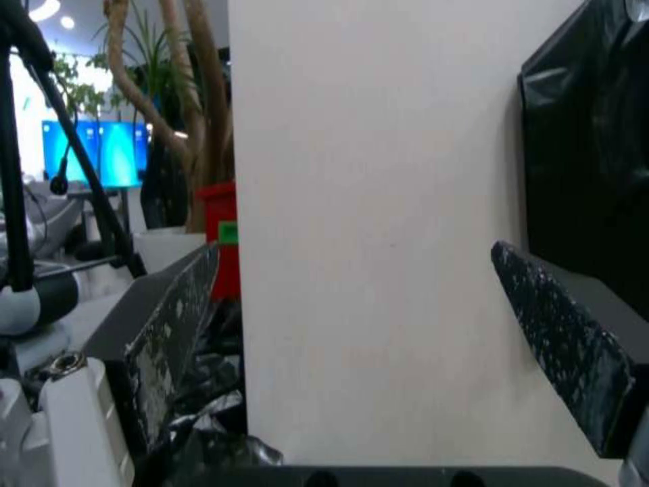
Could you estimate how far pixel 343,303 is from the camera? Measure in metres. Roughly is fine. 0.56
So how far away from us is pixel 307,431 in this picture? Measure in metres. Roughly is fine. 0.59
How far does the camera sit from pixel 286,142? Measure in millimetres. 567
